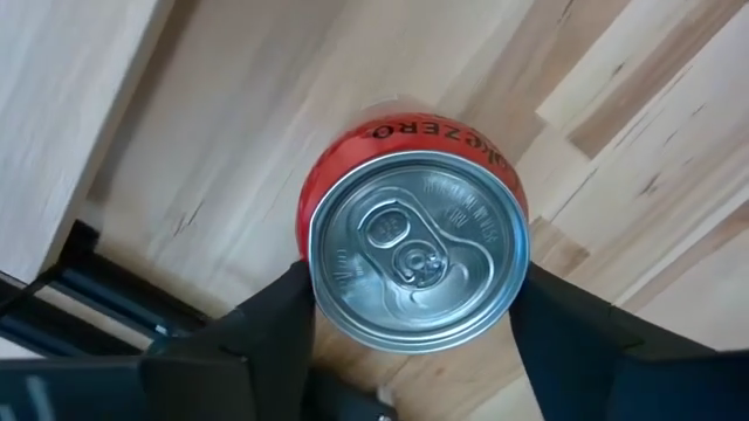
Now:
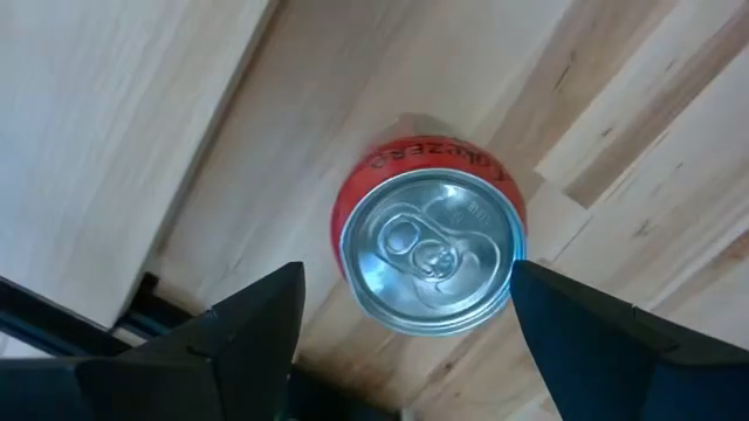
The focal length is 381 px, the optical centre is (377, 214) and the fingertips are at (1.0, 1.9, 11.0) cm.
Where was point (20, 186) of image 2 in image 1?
out of view
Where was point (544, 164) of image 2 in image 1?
[548, 104]
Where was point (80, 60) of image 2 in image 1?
out of view
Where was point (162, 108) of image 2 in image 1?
out of view
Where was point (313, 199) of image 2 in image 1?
[279, 143]
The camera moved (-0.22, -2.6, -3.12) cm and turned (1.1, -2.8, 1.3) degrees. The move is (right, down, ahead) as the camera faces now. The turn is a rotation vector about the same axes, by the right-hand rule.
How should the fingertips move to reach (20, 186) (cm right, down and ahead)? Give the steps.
Same point in image 1: out of view, so can't triangulate
Depth by eye ≈ 19.5 cm
Right of the camera ≈ -18.5 cm
Down from the camera ≈ -1.4 cm
From the fingertips = (right, down, depth) - fingertips = (-18.5, -1.4, 19.5) - (1.0, 1.9, 11.0) = (-19.5, -3.3, 8.5) cm
Between the fingers? no
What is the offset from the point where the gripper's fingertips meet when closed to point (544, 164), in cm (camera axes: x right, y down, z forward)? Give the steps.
Same point in image 1: (548, 104)
Lens distortion: small
With the camera's turn undone = (548, 104) rotated by (-1.1, 2.8, -1.3) degrees = (567, 105)
Parallax in y = 105 - 164 = -59 px
Pixels from centre = 105 - 214 = -109 px
Depth = (focal length * move down - pixels from centre * move ahead) / parallax = (381 * (-2.6) - (-109) * (-3.12)) / (-59) = (-990.6 - 340.08) / (-59) = -1330.68 / (-59) = 22.6 cm
Right of the camera = (x - centre x) * depth / focal length = (544 - 377) * 22.6 / 381 = 9.9 cm
Down from the camera = (y - centre y) * depth / focal length = (164 - 214) * 22.6 / 381 = -3.0 cm
From the fingertips = (right, down, depth) - fingertips = (9.9, -3.0, 22.6) - (1.0, 1.9, 11.0) = (8.9, -4.9, 11.6) cm
Between the fingers? no
